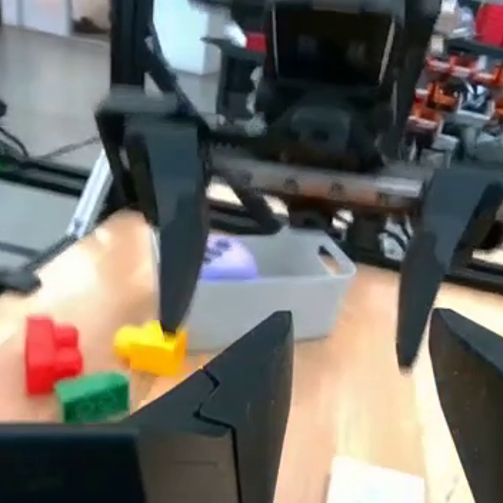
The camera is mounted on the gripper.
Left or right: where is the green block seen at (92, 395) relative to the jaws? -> left
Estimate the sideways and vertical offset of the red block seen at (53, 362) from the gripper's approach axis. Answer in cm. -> left 21.1, down 14.9
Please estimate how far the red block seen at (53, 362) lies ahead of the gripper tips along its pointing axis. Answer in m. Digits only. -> 0.201
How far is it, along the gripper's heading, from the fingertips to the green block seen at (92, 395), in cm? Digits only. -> 17.8
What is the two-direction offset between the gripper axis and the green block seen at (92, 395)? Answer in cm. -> left 17.3, down 16.1
